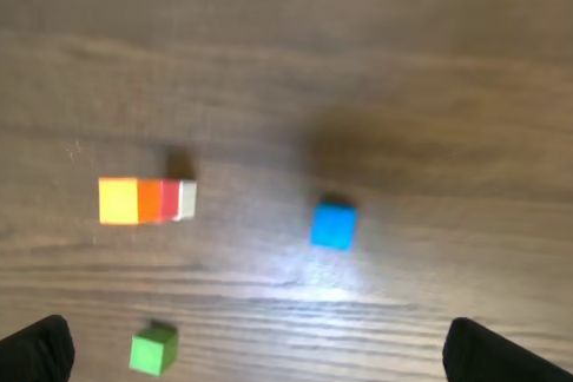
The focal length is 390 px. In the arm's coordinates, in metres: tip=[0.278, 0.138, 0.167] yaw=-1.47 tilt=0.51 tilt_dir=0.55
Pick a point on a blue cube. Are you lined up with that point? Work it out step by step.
Blue cube: at (334, 225)
Spot straight below the gripper: (322, 251)
Error right in the picture ≈ 0.010 m
Error up in the picture ≈ 0.020 m
Picture right, in the arm's axes = (cos(yaw), sin(yaw)) = (cos(-1.47), sin(-1.47)) = (0.101, -0.995)
Picture up, in the arm's axes = (-sin(yaw), cos(yaw)) = (0.995, 0.101)
Move = error right × picture right + error up × picture up = 0.010 × (0.101, -0.995) + 0.020 × (0.995, 0.101) = (0.021, -0.008) m
New position = tip + move = (0.278, 0.138) + (0.021, -0.008) = (0.299, 0.130) m
Distance to move = √(0.021² + (-0.008)²) = 0.022 m
Lined up (within 0.02 m)? 0.022 ≥ 0.02, so no
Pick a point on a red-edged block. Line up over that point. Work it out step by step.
Red-edged block: at (171, 186)
Spot straight below the gripper: (322, 251)
Error right in the picture ≈ -0.098 m
Error up in the picture ≈ 0.043 m
Picture right, in the arm's axes = (cos(yaw), sin(yaw)) = (cos(-1.47), sin(-1.47)) = (0.101, -0.995)
Picture up, in the arm's axes = (-sin(yaw), cos(yaw)) = (0.995, 0.101)
Move = error right × picture right + error up × picture up = -0.098 × (0.101, -0.995) + 0.043 × (0.995, 0.101) = (0.033, 0.102) m
New position = tip + move = (0.278, 0.138) + (0.033, 0.102) = (0.311, 0.240) m
Distance to move = √(0.033² + 0.102²) = 0.107 m
Lined up before the move (within 0.02 m)? 0.107 ≥ 0.02, so no
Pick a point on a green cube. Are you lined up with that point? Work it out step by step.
Green cube: at (156, 342)
Spot straight below the gripper: (322, 251)
Error right in the picture ≈ -0.119 m
Error up in the picture ≈ -0.072 m
Picture right, in the arm's axes = (cos(yaw), sin(yaw)) = (cos(-1.47), sin(-1.47)) = (0.101, -0.995)
Picture up, in the arm's axes = (-sin(yaw), cos(yaw)) = (0.995, 0.101)
Move = error right × picture right + error up × picture up = -0.119 × (0.101, -0.995) + (-0.072) × (0.995, 0.101) = (-0.084, 0.111) m
New position = tip + move = (0.278, 0.138) + (-0.084, 0.111) = (0.194, 0.249) m
Distance to move = √((-0.084)² + 0.111²) = 0.139 m
Lined up (within 0.02 m)? 0.139 ≥ 0.02, so no
